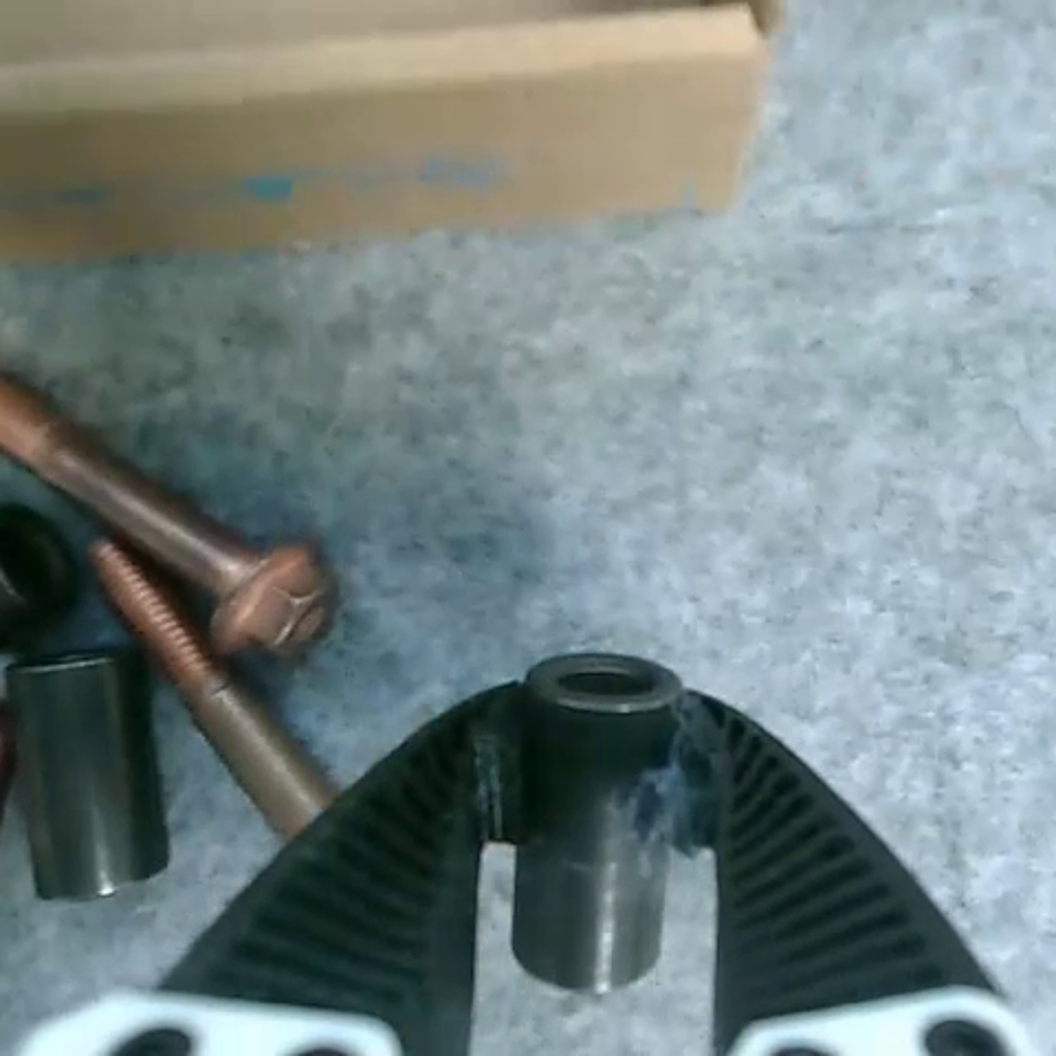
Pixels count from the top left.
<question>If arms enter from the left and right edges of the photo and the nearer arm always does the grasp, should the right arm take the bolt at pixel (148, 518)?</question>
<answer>No.</answer>
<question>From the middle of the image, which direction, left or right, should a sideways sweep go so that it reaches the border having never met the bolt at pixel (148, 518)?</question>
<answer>Right.</answer>
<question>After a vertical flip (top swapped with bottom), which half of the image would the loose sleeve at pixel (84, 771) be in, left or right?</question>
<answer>Left.</answer>
